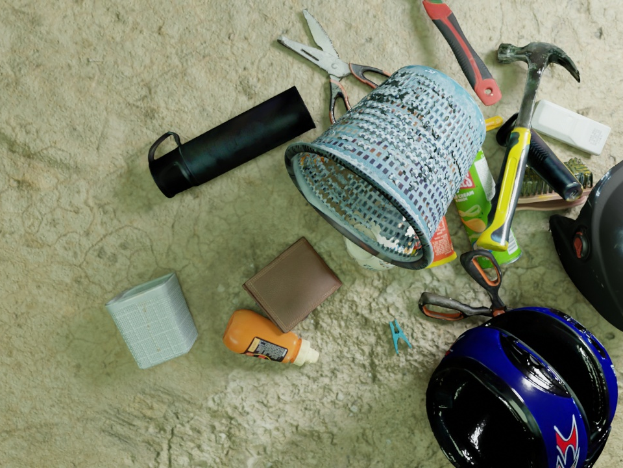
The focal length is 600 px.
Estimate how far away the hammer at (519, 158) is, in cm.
85.6
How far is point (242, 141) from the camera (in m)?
0.840
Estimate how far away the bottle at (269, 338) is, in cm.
91.9
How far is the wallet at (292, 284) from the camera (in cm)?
91.1
